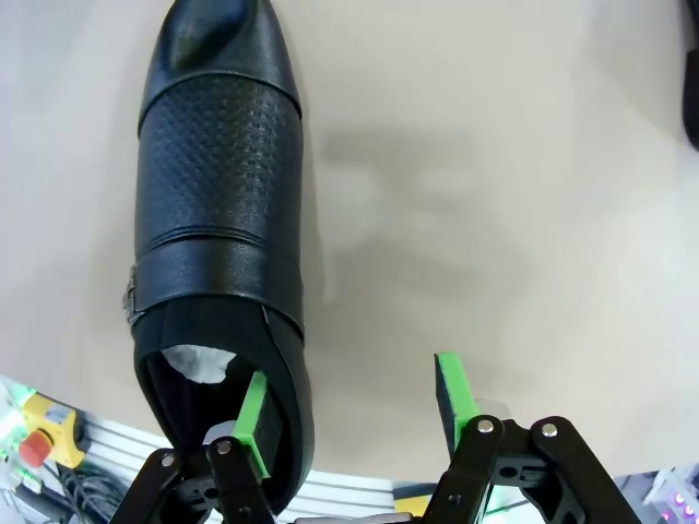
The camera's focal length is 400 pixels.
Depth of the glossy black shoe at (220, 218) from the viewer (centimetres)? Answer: Roughly 13.7 centimetres.
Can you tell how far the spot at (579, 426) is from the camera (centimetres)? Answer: Somewhere near 26.1 centimetres.
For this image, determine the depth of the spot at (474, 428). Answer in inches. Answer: Around 3.8 inches.
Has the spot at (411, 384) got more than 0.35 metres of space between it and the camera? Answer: No.
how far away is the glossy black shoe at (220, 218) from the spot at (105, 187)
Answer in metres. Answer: My estimate is 0.123 metres.
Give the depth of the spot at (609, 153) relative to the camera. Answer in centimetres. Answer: Its depth is about 20.6 centimetres.
